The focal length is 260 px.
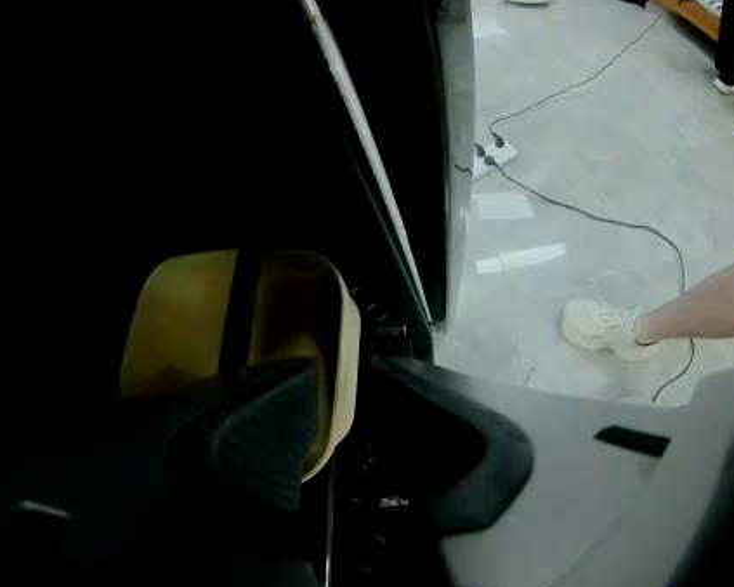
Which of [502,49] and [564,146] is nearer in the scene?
[564,146]

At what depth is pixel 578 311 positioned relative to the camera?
28.48 inches

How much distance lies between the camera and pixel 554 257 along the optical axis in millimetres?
807

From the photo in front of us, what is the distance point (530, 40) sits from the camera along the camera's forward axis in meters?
1.162

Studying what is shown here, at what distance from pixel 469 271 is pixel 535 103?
1026 mm

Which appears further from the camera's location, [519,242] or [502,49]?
[502,49]

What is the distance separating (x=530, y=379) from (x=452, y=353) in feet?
0.809

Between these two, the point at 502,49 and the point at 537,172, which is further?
the point at 502,49

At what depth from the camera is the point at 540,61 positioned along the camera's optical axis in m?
1.081

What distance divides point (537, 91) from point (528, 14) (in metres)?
1.368

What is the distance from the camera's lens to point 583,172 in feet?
2.766

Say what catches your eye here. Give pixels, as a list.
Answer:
- yellow container (181, 325)

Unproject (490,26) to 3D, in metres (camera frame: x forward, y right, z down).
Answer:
(1.328, 1.079, -2.043)

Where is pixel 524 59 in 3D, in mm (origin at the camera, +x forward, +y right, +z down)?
(1120, 1067, -1400)

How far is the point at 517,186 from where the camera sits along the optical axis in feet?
3.013

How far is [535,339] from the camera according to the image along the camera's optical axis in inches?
29.96

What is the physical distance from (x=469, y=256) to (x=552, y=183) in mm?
481

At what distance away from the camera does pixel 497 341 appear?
31.26 inches
